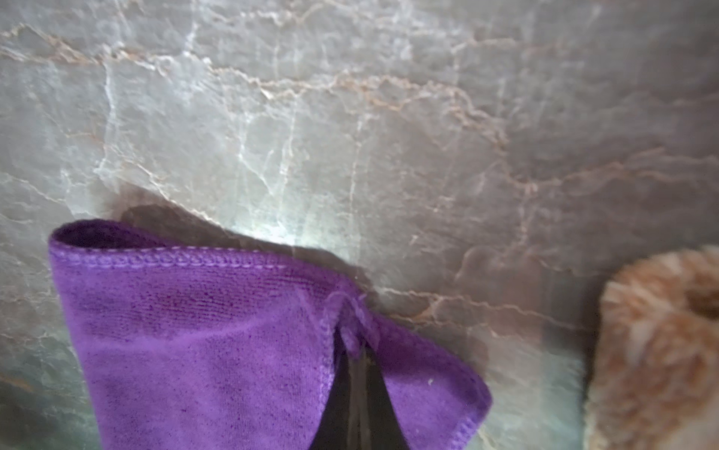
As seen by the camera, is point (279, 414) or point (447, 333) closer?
point (447, 333)

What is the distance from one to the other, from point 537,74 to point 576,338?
0.261ft

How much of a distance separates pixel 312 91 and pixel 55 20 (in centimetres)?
9.8

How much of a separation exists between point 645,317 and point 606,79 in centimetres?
5.8

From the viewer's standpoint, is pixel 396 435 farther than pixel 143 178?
No

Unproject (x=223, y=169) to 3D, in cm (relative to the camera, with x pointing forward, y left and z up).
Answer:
(9.3, 4.8, 1.8)

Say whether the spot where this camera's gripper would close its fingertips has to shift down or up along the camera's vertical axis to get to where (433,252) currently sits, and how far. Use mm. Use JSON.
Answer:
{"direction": "up", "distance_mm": 41}

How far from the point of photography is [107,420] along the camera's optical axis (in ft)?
0.42

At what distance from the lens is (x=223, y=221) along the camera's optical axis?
0.10 meters

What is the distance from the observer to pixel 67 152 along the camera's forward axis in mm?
104

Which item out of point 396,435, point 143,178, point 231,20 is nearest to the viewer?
point 396,435

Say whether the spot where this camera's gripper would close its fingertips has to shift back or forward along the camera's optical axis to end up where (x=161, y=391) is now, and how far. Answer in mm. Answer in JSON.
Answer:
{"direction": "forward", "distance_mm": 25}

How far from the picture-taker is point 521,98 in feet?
0.23

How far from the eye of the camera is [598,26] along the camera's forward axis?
0.210ft

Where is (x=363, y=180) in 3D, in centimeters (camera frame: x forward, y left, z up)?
(8.5, -0.3, 1.3)

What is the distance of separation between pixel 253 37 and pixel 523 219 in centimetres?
10.0

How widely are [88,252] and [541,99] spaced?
0.522ft

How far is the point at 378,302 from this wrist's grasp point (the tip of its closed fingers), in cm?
2.4

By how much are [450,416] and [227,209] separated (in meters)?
0.12

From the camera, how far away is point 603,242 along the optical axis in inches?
2.99

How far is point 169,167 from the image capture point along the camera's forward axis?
0.318 feet

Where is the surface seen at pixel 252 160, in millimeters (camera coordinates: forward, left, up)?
(90, 37, 20)

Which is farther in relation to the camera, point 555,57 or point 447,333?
point 447,333

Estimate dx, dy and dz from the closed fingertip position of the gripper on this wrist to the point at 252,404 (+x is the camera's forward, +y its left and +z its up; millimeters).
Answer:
(20, 47, -27)

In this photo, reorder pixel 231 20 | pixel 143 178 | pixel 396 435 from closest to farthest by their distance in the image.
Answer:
pixel 396 435
pixel 231 20
pixel 143 178

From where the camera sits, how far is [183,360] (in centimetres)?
11.2

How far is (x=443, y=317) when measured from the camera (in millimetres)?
92
